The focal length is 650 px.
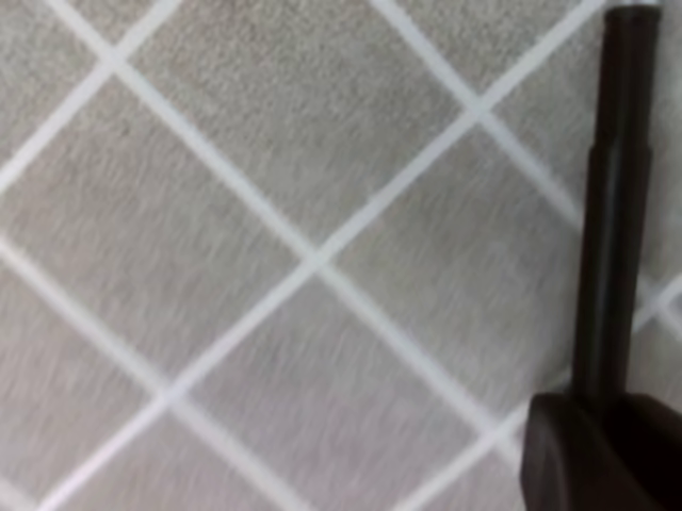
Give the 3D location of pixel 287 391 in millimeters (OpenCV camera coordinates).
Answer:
(-8, 24, 131)

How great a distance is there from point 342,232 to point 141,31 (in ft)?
0.163

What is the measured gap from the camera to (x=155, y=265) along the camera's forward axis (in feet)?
0.404

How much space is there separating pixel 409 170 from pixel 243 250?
0.035m

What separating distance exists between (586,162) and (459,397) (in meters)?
0.052

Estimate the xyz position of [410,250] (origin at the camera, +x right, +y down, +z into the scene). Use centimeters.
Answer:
(1.6, -0.5, 12.4)

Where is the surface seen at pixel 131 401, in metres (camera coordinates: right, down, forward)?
(-0.039, 0.025, 0.130)

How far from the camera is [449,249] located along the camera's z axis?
0.125m

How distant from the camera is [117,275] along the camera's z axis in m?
0.123

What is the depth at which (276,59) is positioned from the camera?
0.115 meters

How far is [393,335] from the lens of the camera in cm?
12.9

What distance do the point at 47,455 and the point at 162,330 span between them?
0.118ft

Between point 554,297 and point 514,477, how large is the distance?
1.55 inches

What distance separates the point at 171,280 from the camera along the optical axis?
12.4cm

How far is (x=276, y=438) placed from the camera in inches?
5.22

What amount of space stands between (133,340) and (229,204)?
3.3 centimetres

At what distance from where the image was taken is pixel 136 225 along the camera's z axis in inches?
4.77

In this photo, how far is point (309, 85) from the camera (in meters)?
0.116
